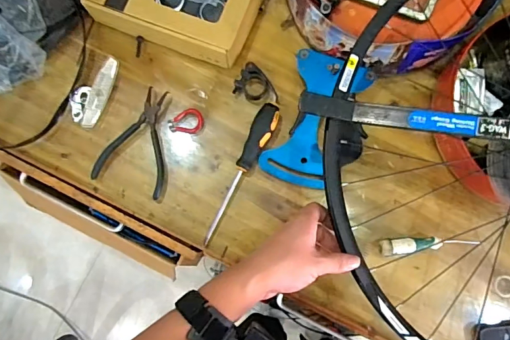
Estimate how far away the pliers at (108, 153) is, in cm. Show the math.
Edges: (152, 88), (153, 200)
True size parallel to the image plane ≈ 16.6 cm
Apparent size = √((153 - 152)² + (200 - 88)²) = 112 px
Focal length ≈ 410 px
Distance from the camera = focal length · true size / apparent size = 410 · 16.6 / 112 = 60.8 cm
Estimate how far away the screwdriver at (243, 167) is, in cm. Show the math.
Edges: (275, 104), (203, 247)
True size parallel to the image plane ≈ 23.1 cm
Apparent size = √((275 - 203)² + (247 - 104)²) = 160 px
Distance from the camera = focal length · true size / apparent size = 410 · 23.1 / 160 = 59.2 cm
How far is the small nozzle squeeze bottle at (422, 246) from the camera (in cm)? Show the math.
Edges: (378, 250), (481, 242)
True size parallel to the image plane ≈ 14.9 cm
Apparent size = √((481 - 378)² + (250 - 242)²) = 103 px
Distance from the camera = focal length · true size / apparent size = 410 · 14.9 / 103 = 59.3 cm
